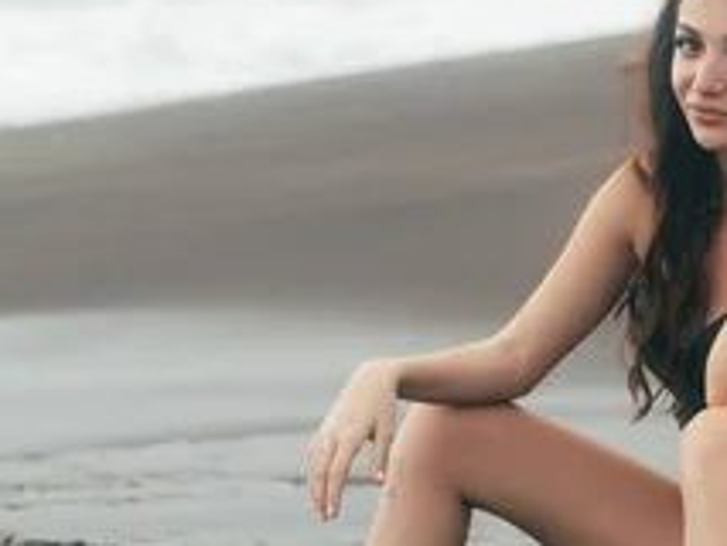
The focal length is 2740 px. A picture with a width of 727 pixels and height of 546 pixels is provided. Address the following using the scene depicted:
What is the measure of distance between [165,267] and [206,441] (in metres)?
3.26

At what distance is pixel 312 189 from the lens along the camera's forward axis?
12.0 metres

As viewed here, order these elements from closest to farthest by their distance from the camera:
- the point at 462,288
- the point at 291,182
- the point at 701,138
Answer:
the point at 701,138
the point at 462,288
the point at 291,182

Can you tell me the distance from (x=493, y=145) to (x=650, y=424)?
5.41 m

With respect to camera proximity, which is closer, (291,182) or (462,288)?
(462,288)

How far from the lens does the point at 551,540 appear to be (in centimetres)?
411

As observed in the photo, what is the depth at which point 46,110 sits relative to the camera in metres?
20.9

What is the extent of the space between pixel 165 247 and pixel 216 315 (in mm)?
1530

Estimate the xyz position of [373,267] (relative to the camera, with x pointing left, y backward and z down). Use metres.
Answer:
(-0.04, -10.10, -0.02)

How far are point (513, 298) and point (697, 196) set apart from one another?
524 centimetres

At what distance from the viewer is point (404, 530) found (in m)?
3.98

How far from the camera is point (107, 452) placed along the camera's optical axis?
23.3 feet

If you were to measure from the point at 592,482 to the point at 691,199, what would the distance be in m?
0.48

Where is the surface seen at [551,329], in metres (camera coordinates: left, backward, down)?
(-0.29, -4.21, 0.09)

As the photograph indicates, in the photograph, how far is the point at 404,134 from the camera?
13.5 meters

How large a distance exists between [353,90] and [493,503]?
11.7 m

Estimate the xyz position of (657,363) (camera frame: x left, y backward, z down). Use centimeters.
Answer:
(-46, -426, 14)

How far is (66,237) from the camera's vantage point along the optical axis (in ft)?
37.7

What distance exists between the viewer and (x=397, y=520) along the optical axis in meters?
3.99

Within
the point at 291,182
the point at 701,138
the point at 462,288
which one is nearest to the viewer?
the point at 701,138

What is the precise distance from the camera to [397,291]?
31.7 ft
